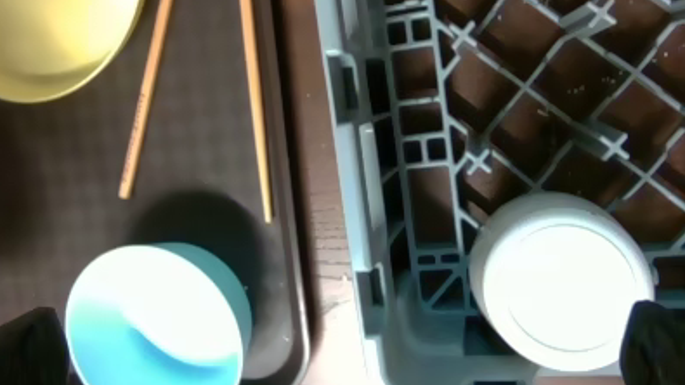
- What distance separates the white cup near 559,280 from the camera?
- 203 millimetres.
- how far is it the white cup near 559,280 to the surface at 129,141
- 285 millimetres.
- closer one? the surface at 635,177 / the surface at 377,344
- The surface at 377,344.
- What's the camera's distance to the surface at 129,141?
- 373 millimetres.
